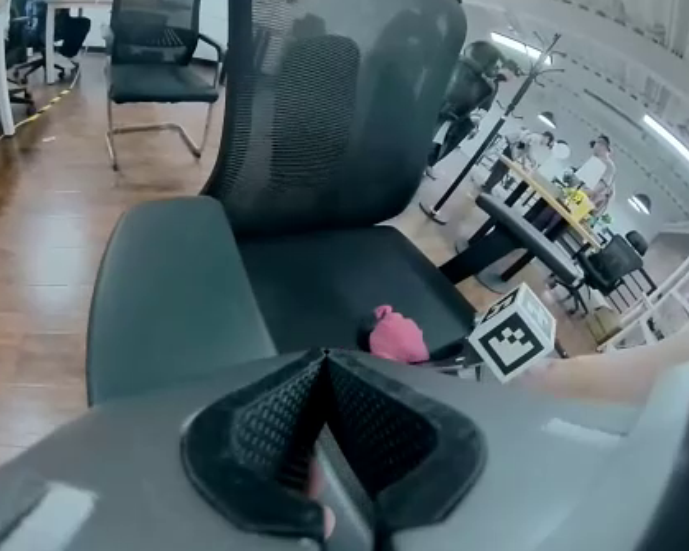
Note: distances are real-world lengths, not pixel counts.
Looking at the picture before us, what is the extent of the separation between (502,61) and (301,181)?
56.10 inches

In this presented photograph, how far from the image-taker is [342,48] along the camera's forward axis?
252mm

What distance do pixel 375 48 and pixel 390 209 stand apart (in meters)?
0.314

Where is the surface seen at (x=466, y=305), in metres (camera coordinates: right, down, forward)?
(0.252, 0.066, 0.501)

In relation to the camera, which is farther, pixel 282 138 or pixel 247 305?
pixel 282 138

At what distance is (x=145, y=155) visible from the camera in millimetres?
917

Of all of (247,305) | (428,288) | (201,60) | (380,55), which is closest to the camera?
(247,305)

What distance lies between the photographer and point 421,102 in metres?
0.381

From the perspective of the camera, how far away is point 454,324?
0.455 m

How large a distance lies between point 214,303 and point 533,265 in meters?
3.069

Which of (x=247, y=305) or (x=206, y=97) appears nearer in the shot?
(x=247, y=305)

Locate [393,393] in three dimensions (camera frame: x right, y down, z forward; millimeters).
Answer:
(16, 38, 78)

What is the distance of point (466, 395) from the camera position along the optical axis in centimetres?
7.5

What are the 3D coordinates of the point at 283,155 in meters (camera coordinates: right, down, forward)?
(-0.082, -0.164, 0.306)

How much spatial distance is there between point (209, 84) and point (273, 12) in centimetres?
98.4

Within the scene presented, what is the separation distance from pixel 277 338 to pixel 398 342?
0.168 metres

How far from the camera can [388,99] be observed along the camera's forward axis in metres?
0.341

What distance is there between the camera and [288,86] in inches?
9.83

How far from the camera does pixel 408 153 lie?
1.429 feet

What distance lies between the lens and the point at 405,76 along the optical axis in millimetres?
330

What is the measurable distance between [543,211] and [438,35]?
135.6cm

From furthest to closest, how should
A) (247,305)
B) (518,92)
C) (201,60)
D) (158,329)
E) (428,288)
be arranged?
(201,60)
(518,92)
(428,288)
(247,305)
(158,329)

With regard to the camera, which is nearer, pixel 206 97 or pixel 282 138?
pixel 282 138
